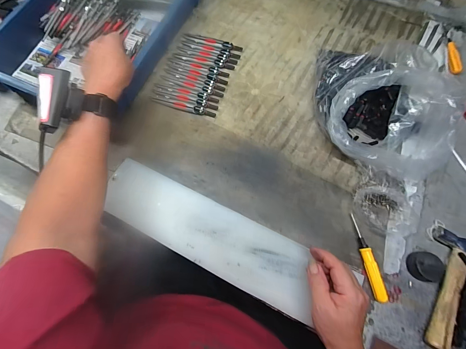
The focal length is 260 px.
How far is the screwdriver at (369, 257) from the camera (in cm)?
36.8
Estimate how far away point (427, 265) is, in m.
0.351
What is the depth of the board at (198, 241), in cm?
38.7
